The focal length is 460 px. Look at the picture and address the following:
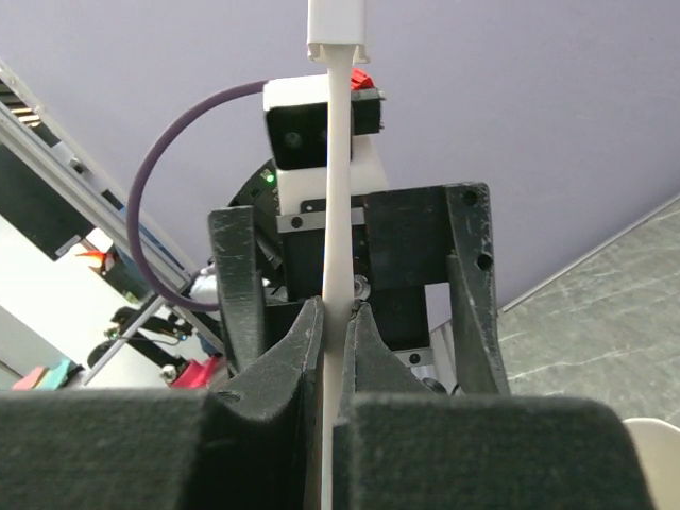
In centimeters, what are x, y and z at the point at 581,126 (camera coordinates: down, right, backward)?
(-19.1, 36.2, -67.0)

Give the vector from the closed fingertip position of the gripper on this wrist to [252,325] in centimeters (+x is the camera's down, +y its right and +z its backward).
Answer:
(1.2, -3.8, -4.8)

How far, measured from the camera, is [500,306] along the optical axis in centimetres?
79.7

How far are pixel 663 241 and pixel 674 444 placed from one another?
0.41 m

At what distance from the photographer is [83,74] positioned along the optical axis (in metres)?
0.69

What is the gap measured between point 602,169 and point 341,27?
2.307ft

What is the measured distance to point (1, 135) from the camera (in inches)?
27.24

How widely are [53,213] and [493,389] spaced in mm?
900

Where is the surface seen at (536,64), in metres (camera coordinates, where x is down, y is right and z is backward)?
(-0.271, 0.279, -0.639)

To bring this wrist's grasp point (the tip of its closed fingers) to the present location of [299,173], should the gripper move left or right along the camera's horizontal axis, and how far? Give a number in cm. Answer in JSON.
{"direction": "left", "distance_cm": 2.2}

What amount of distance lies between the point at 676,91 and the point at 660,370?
0.42 meters

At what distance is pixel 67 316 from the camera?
10.994ft

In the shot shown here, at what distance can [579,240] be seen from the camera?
74.2cm

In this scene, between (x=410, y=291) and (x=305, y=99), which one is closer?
(x=305, y=99)

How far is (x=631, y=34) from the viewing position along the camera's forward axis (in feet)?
2.02

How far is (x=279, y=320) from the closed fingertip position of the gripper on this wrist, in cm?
8.8

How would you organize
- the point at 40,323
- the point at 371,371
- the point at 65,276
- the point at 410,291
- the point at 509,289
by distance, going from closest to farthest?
the point at 371,371
the point at 410,291
the point at 509,289
the point at 40,323
the point at 65,276

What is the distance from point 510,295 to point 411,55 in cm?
42.8

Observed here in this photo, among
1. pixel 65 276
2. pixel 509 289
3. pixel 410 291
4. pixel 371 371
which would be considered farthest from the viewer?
pixel 65 276

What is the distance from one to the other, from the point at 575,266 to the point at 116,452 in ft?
2.53

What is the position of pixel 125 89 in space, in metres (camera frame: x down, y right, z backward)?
(-0.248, -0.321, -0.700)

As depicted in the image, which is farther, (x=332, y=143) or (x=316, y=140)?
(x=316, y=140)

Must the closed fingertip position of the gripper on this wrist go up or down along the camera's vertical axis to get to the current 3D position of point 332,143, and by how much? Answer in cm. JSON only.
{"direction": "up", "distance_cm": 5.0}

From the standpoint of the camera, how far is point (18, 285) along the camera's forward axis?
323.2 cm

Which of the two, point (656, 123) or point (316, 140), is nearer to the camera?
point (316, 140)

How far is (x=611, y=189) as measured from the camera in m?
0.71

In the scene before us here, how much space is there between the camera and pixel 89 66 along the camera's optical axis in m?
0.69
